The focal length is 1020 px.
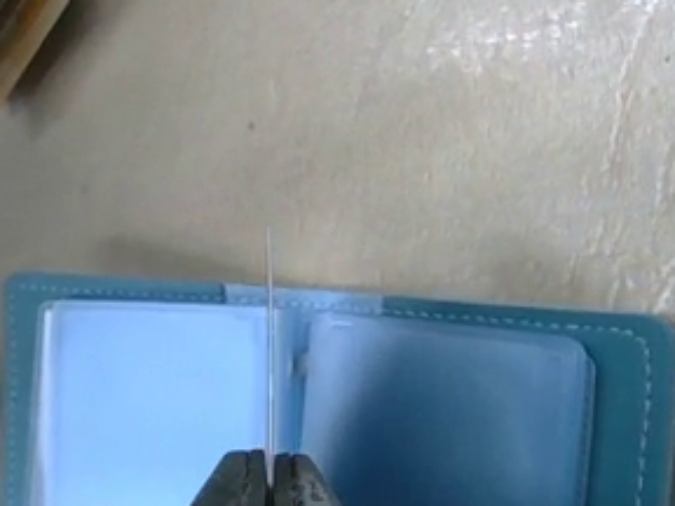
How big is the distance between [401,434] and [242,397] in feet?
0.12

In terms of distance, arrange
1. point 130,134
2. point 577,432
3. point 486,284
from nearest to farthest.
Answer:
point 577,432
point 486,284
point 130,134

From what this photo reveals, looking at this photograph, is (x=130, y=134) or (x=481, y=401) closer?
(x=481, y=401)

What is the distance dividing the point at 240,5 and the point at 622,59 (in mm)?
99

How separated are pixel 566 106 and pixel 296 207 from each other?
66 mm

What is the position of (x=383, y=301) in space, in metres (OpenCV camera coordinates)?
(0.008, 0.009, 0.195)

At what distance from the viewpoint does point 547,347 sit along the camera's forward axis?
16.7cm

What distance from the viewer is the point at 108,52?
0.891 ft

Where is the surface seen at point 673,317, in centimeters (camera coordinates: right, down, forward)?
(5.2, 1.0, 15.9)

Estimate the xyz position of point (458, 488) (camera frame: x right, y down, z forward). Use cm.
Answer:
(2.1, 4.2, 17.9)

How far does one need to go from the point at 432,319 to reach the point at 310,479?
63 millimetres

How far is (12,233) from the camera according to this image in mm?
302

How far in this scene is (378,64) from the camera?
205 mm

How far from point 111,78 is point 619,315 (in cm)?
16.2

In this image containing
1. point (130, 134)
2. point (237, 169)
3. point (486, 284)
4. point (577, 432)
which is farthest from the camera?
point (130, 134)

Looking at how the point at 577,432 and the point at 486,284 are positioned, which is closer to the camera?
the point at 577,432

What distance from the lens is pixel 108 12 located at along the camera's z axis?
0.894ft

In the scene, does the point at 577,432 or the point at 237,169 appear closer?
the point at 577,432

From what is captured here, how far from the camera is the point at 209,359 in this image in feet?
0.69

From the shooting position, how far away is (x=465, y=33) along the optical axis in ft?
0.63

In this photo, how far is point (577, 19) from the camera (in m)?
0.17

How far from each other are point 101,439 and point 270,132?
0.08 meters

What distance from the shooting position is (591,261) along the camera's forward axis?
0.557 ft
